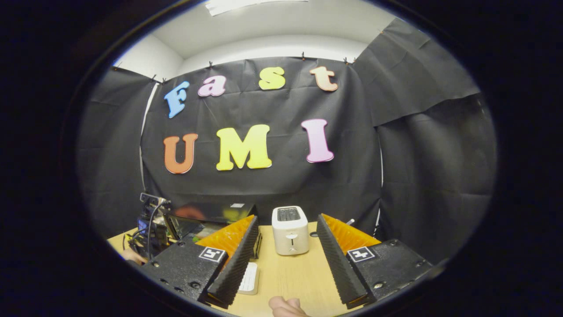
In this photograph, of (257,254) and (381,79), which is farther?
(381,79)

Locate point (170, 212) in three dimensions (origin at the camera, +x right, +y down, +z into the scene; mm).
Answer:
(-430, 220, 366)

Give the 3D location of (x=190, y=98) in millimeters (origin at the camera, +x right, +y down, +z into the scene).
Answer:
(-762, -585, 851)

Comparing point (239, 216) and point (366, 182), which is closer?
point (239, 216)

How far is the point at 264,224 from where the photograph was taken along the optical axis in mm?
792

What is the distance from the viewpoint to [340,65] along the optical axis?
0.900 m

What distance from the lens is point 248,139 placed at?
2.803 feet

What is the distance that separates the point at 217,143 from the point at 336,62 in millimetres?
1285

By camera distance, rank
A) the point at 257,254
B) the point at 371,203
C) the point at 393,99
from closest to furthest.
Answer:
the point at 257,254 → the point at 393,99 → the point at 371,203

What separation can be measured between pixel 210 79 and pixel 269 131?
770 millimetres

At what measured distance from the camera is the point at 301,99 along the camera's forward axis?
0.862 metres

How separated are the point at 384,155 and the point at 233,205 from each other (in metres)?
0.910

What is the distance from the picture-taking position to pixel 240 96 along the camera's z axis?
885 millimetres

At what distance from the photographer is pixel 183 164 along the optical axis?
81.3 cm

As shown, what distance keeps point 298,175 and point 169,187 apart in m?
0.963

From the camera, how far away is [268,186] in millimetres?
821

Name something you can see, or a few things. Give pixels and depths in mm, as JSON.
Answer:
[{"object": "white toaster", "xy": [289, 231], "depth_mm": 391}, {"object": "oven", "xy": [206, 215], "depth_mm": 398}]

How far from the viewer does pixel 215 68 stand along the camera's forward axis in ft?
2.885
